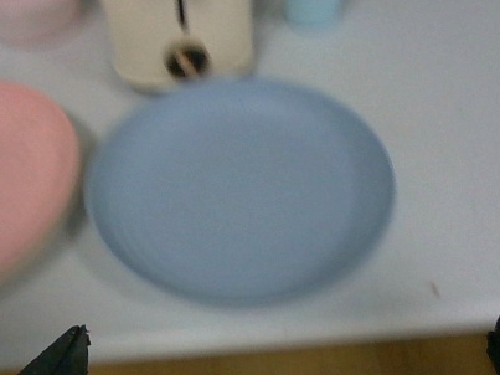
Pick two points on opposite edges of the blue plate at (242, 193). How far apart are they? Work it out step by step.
True size ≈ 23.1 cm
Opposite edges: (84, 191), (393, 191)
Size in the image = 393 - 84 = 309 px
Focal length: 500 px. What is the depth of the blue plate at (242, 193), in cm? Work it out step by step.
Distance = focal length * true size / size in the image = 500 * 23.1 / 309 = 37.4 cm
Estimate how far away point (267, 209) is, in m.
0.401
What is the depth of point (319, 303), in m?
0.340
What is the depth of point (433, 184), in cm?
42.0
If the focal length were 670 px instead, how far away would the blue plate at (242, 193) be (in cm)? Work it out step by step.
Distance = focal length * true size / size in the image = 670 * 23.1 / 309 = 50.1 cm
